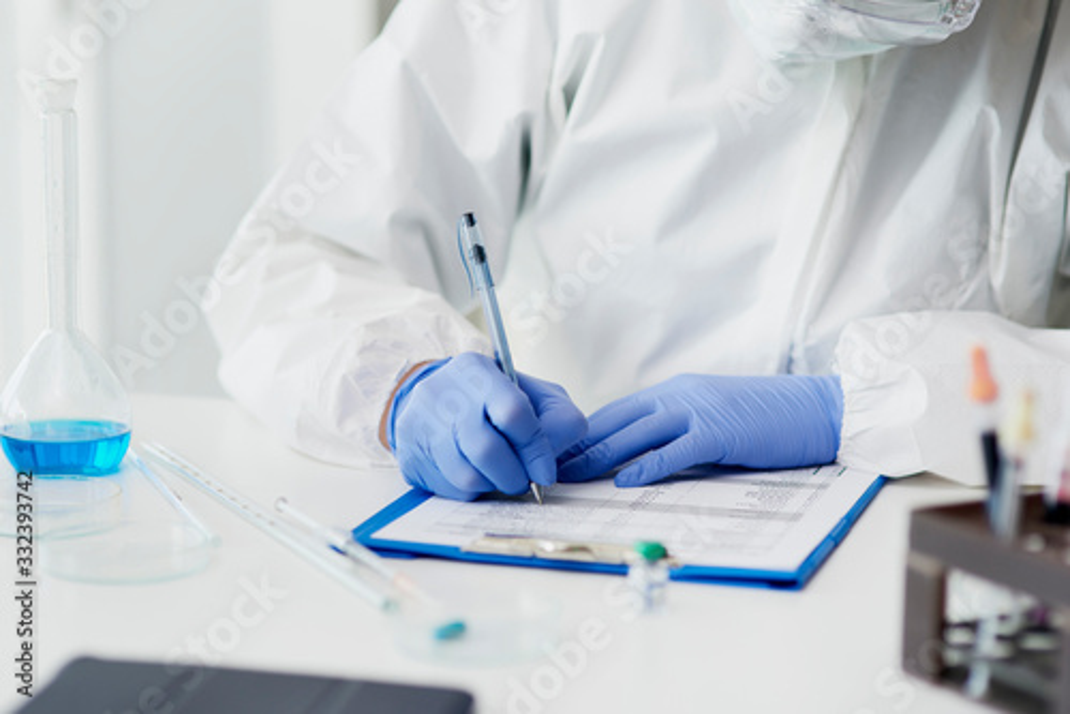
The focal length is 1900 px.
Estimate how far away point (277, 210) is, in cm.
131.9
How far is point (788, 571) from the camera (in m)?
0.902
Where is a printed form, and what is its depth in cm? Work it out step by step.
Position in the image: (662, 516)
Edges: (375, 533), (859, 499)
Size in pixels = sqrt((859 - 375)**2 + (533 - 499)**2) = 485 px
Actual size ~ 25.4 cm
Distance from the camera = focal length * actual size / size in pixels = 1900 * 25.4 / 485 = 99.5 cm
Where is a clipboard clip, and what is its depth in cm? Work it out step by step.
Position in the image: (555, 550)
Edges: (465, 546), (679, 563)
Size in pixels = sqrt((679 - 465)**2 + (563 - 546)**2) = 215 px
Actual size ~ 10.5 cm
Distance from the camera = focal length * actual size / size in pixels = 1900 * 10.5 / 215 = 92.8 cm
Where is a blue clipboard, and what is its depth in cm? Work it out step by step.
Position in the image: (602, 567)
Edges: (354, 537), (829, 554)
Size in pixels = sqrt((829 - 354)**2 + (554 - 537)**2) = 475 px
Actual size ~ 22.7 cm
Distance from the camera = focal length * actual size / size in pixels = 1900 * 22.7 / 475 = 90.8 cm
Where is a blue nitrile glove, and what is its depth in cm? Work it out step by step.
Position in the image: (711, 428)
Edges: (561, 456), (842, 409)
Size in pixels = sqrt((842 - 561)**2 + (456 - 409)**2) = 285 px
Actual size ~ 16.4 cm
Distance from the camera = focal length * actual size / size in pixels = 1900 * 16.4 / 285 = 109.3 cm
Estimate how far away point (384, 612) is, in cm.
87.6
